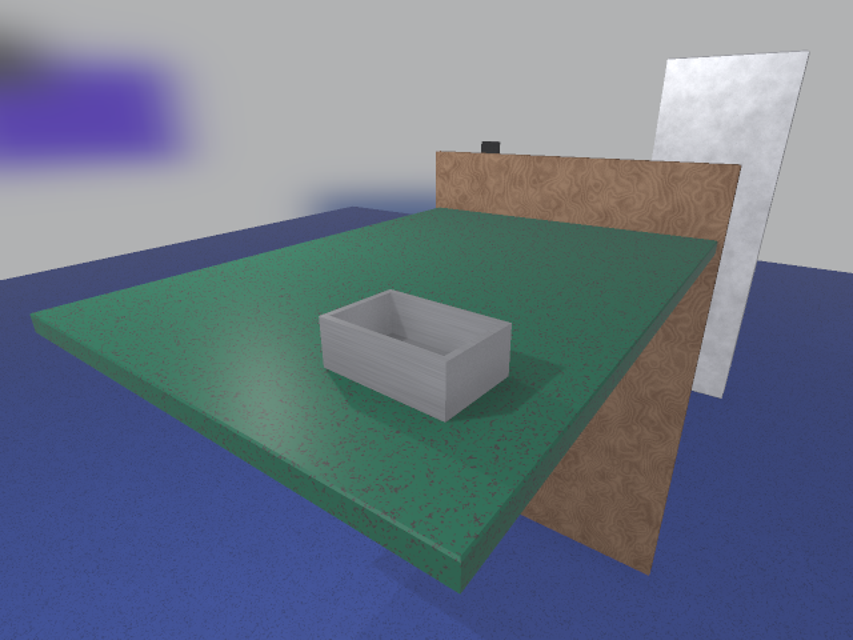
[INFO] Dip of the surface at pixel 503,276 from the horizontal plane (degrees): 0
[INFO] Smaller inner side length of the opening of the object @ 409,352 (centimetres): 9
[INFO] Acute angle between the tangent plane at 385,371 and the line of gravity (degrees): 0
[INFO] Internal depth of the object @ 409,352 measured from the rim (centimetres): 5
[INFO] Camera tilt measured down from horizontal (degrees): 23
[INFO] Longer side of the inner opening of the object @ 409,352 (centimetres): 14
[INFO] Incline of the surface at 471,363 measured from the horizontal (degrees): 90
